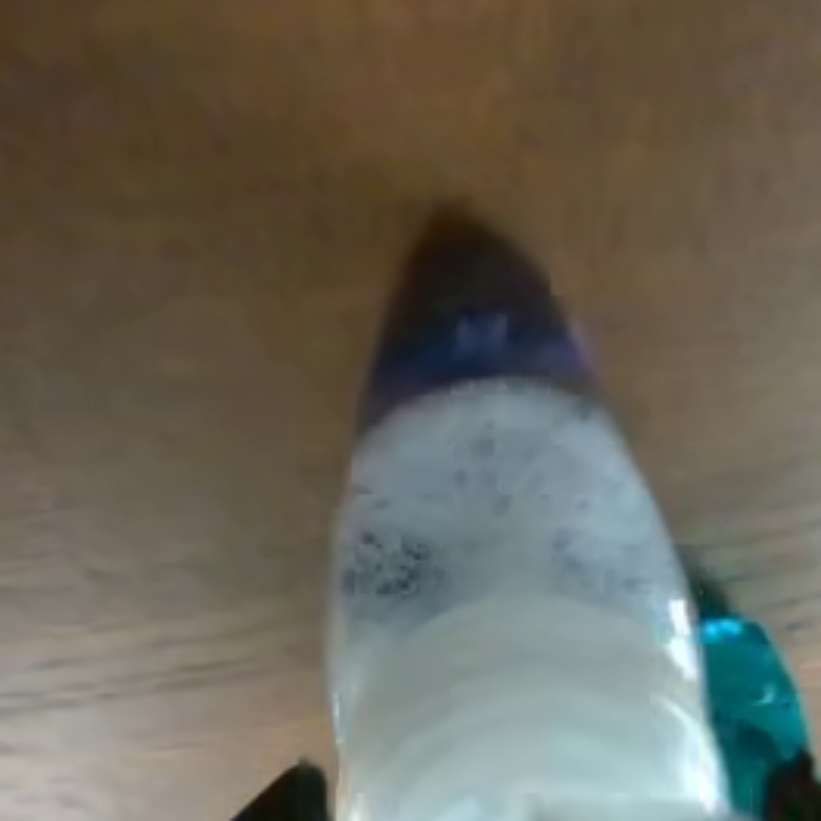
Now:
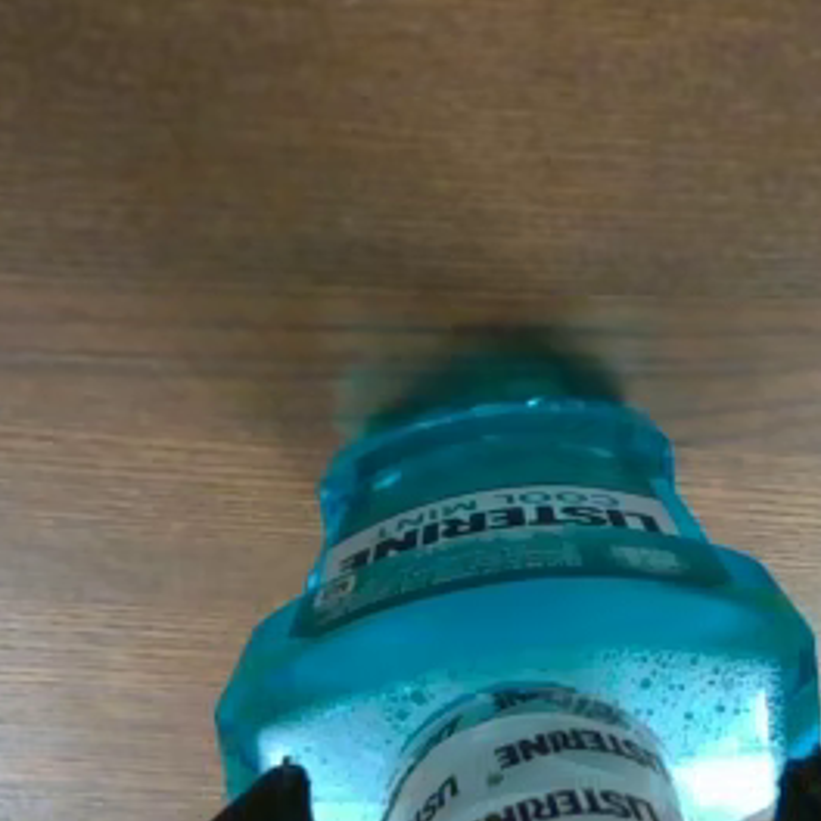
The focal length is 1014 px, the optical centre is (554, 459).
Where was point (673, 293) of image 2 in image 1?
[761, 500]
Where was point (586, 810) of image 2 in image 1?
moved
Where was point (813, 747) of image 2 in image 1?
on the gripper
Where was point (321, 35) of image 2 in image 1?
[360, 339]
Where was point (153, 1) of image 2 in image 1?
[183, 344]
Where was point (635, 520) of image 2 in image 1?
out of view
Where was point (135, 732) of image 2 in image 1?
out of view
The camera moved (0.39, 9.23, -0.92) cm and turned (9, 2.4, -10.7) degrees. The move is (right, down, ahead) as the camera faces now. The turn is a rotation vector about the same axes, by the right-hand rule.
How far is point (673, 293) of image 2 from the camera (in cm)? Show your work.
Same point in image 1: (761, 500)
Lens distortion: small
Corrected for the turn = (761, 500) rotated by (-9, -2.4, 10.7) degrees = (695, 695)
Parallax in y = 695 − 293 = 402 px
Pixels from centre = 695 − 459 = 236 px
Depth = (focal length × move down − pixels from centre × move ahead) ÷ parallax = (1014 × 9.23 − 236 × (-0.92)) ÷ 402 = (9359.22 − (-217.12)) ÷ 402 = 9576.34 ÷ 402 = 23.8 cm
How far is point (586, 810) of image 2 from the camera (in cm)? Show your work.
Same point in image 1: it moved, so can't triangulate
Depth ≈ 8.6 cm
